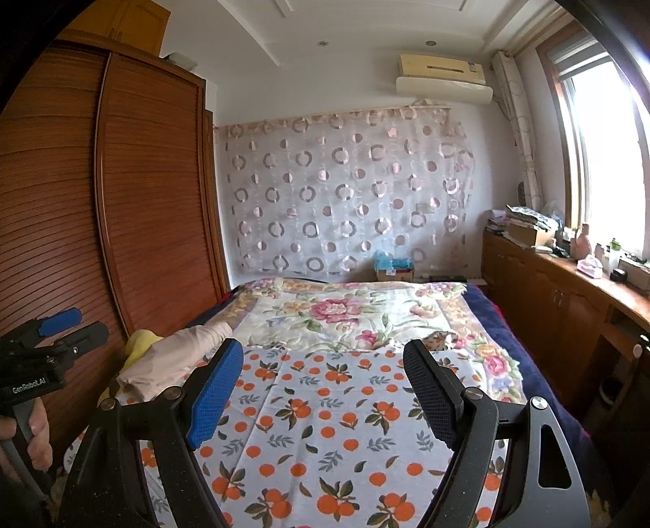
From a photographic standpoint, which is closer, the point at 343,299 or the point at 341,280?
the point at 343,299

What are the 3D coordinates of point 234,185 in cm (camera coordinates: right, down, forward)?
(-76.2, -88.7, 209.9)

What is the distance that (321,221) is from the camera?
2078 mm

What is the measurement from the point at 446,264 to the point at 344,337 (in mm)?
1458

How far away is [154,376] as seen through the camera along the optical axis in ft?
1.252

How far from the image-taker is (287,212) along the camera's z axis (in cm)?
210.0

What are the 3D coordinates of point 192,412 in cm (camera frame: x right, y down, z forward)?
(-4.1, 4.0, 6.8)

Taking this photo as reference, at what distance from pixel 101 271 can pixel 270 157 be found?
171.2 cm

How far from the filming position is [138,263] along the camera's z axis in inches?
32.96

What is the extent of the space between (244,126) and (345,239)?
1.365m

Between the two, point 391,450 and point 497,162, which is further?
point 497,162

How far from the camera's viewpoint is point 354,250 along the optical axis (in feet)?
6.919

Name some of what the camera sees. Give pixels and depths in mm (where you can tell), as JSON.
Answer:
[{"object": "low wooden cabinet", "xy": [568, 301]}, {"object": "beige garment", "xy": [174, 357], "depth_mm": 441}, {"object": "louvred wooden wardrobe", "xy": [154, 211], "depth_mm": 909}]

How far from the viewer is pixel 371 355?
16.80 inches

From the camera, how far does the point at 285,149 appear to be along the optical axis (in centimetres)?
193.3

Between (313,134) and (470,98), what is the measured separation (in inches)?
54.49

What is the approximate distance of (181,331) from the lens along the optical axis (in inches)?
21.43

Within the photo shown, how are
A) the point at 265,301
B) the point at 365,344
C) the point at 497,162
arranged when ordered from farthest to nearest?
the point at 497,162 > the point at 265,301 > the point at 365,344
